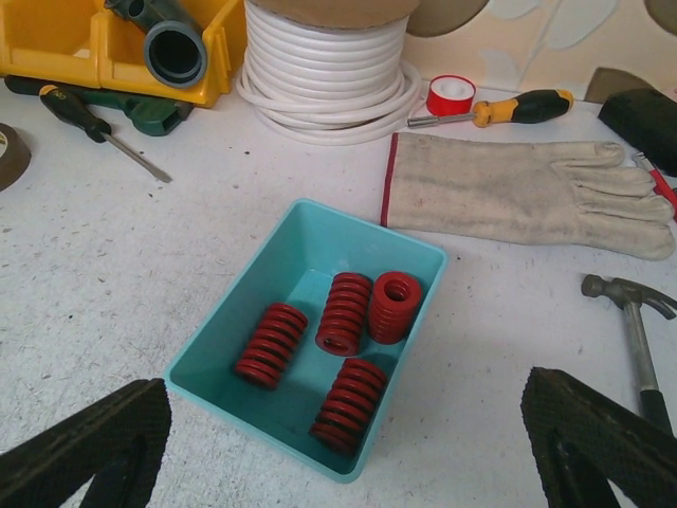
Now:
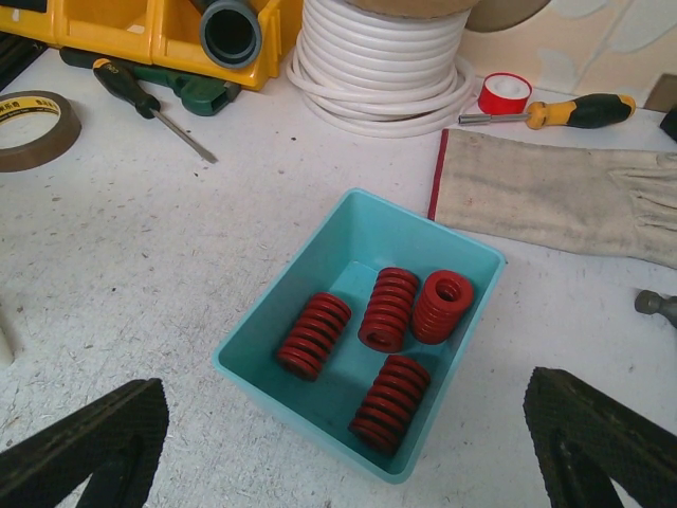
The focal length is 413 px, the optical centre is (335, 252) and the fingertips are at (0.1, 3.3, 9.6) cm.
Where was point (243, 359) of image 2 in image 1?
[199, 376]
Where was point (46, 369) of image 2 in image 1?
[2, 404]
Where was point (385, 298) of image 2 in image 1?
[339, 303]
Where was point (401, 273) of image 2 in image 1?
[354, 277]
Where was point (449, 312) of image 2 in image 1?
[398, 312]
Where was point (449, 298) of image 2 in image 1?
[398, 298]
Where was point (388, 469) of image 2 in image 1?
[345, 470]
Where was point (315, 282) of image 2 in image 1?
[271, 292]
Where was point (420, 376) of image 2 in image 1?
[376, 377]
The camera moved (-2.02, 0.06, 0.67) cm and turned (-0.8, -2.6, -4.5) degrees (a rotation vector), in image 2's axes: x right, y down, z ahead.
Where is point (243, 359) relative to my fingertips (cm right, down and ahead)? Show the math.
Match in image 1: (199, 376)
Lens distortion: small
With the camera's turn undone = (199, 376) rotated by (0.8, 2.6, 4.5) degrees = (211, 358)
Shift in x = 211 - 243 = -32 px
Pixels from centre = 211 - 335 = -124 px
Depth = (focal length · move right - pixels from centre · move ahead) / shift = (413 · (-2.02) - (-124) · 0.67) / (-32) = (-834.26 - (-83.08)) / (-32) = -751.18 / (-32) = 23.5 cm
Right of the camera = (x - centre x) · depth / focal length = (243 - 335) · 23.5 / 413 = -5.2 cm
Down from the camera = (y - centre y) · depth / focal length = (359 - 252) · 23.5 / 413 = 6.1 cm
Offset = (right, down, depth) - fingertips = (-5.2, 6.1, 23.5) - (0.1, 3.3, 9.6) = (-5.3, 2.8, 13.9) cm
Would closing now pinch that exact spot? no
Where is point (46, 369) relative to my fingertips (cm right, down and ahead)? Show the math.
Match in image 1: (2, 404)
Lens distortion: small
With the camera's turn undone = (2, 404) rotated by (0.8, 2.6, 4.5) degrees = (23, 368)
Shift in x = 23 - 46 = -23 px
Pixels from centre = 23 - 335 = -312 px
Depth = (focal length · move right - pixels from centre · move ahead) / shift = (413 · (-2.02) - (-312) · 0.67) / (-23) = (-834.26 - (-209.04)) / (-23) = -625.22 / (-23) = 27.2 cm
Right of the camera ≈ -19.4 cm
Down from the camera ≈ 7.9 cm
Offset = (right, down, depth) - fingertips = (-19.4, 7.9, 27.2) - (0.1, 3.3, 9.6) = (-19.5, 4.6, 17.6) cm
Would closing now pinch that exact spot? no
